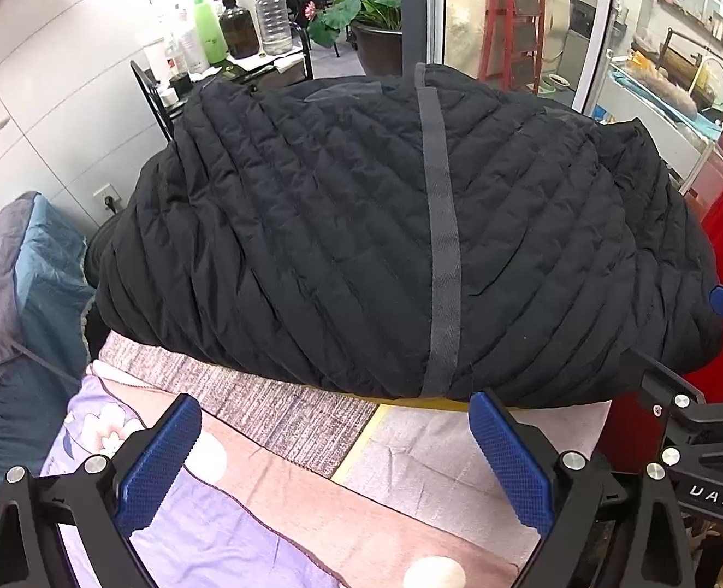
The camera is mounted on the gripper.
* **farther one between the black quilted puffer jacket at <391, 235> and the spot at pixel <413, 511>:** spot at pixel <413, 511>
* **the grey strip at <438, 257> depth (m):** 0.170
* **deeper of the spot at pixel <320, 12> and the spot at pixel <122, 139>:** spot at pixel <320, 12>
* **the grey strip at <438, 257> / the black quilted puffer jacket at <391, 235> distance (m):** 0.027
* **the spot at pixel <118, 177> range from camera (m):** 0.988
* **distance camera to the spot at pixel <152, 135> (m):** 0.958
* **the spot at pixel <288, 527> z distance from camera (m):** 0.300
